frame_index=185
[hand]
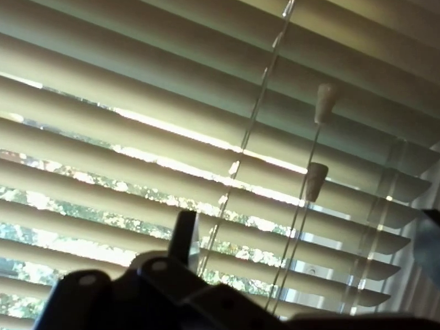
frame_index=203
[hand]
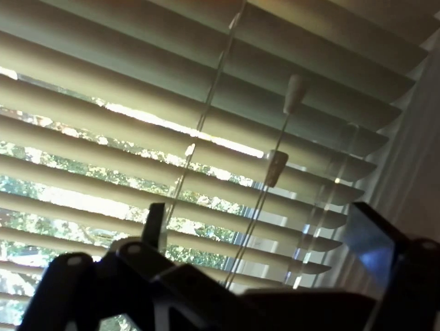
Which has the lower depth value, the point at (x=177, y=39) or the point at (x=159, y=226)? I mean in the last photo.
point at (x=159, y=226)

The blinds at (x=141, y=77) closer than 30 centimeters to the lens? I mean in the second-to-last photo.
yes

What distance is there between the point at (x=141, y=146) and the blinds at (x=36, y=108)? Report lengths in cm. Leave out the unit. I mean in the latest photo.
6.0

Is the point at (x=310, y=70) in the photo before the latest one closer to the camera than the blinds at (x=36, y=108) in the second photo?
no

